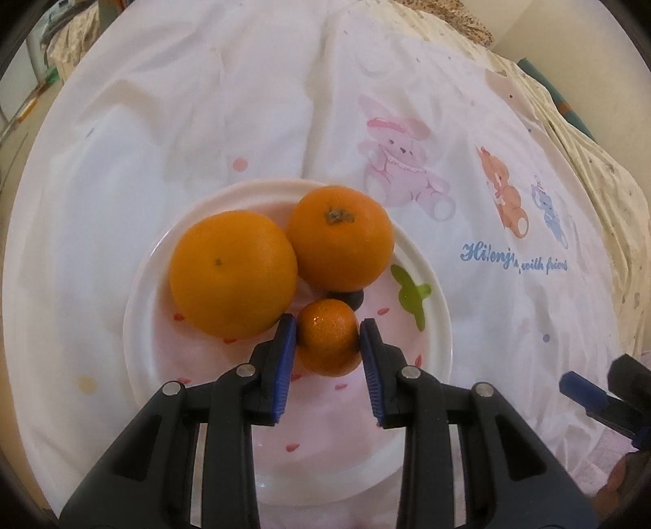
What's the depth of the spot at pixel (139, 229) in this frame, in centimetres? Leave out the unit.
12.2

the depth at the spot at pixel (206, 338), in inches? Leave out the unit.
4.9

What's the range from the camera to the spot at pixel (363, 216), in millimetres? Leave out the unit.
126

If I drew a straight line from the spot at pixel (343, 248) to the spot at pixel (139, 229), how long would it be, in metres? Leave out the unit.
0.125

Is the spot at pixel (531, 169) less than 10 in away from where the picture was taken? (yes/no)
no

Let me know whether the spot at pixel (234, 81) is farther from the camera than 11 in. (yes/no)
no

